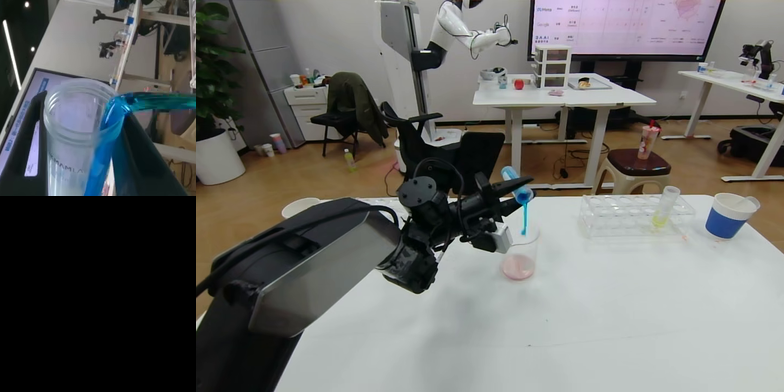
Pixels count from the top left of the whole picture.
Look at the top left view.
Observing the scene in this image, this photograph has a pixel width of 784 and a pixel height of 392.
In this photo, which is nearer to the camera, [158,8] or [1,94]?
[158,8]

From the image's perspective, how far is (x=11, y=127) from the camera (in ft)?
9.817

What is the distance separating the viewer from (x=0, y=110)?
5.623m

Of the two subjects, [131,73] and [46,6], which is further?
[46,6]

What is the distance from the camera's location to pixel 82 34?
440.0cm

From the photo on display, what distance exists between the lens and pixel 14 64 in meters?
5.808

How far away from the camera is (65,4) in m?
4.886

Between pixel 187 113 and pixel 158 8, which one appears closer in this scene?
pixel 187 113

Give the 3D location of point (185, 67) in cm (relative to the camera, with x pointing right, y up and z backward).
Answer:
(95.3, 33.6, -291.0)

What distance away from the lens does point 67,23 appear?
4561 millimetres

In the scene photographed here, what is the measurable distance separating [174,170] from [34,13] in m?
5.284

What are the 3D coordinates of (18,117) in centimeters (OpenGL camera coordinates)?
(-105.3, -25.7, -308.1)

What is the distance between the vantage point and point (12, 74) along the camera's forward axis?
5.813m

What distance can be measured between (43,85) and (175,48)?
1.729 meters

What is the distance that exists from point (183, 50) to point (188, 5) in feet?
1.610

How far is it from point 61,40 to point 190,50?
2228 mm

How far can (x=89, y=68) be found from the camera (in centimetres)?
396.4

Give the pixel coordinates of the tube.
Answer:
(72, 149)
